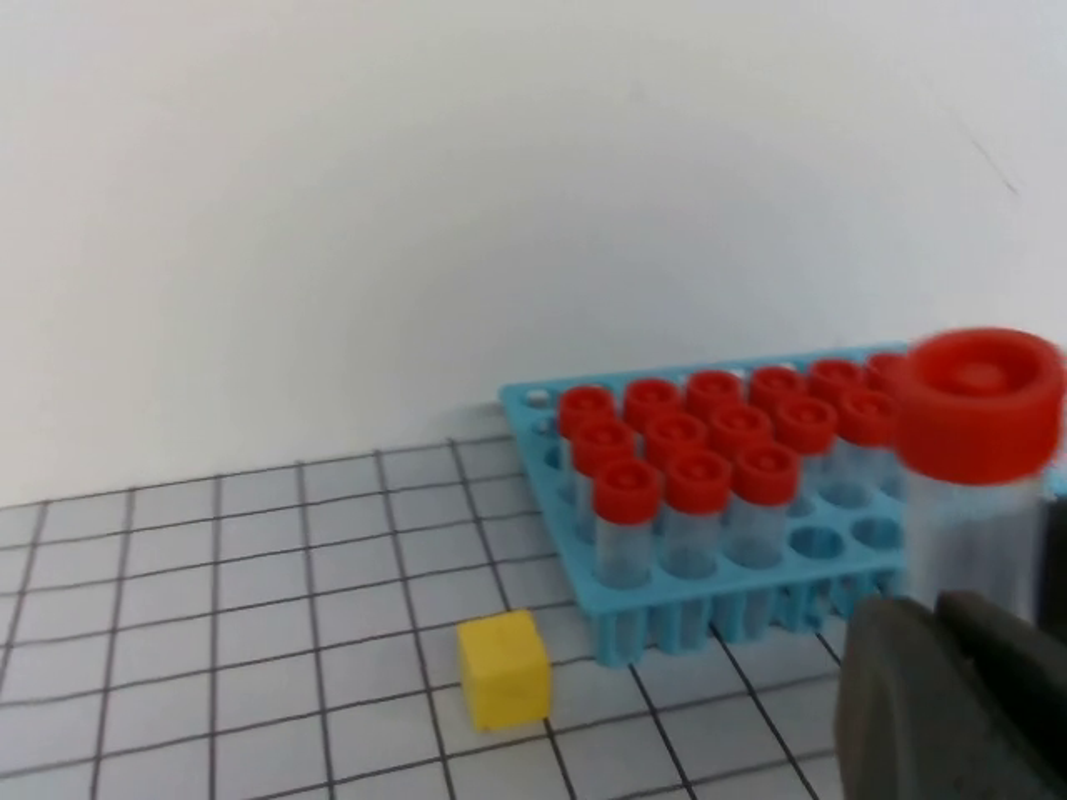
The estimated width of the yellow cube is 43 millimetres.
Along the camera's viewing axis, the yellow cube is 460 millimetres out.
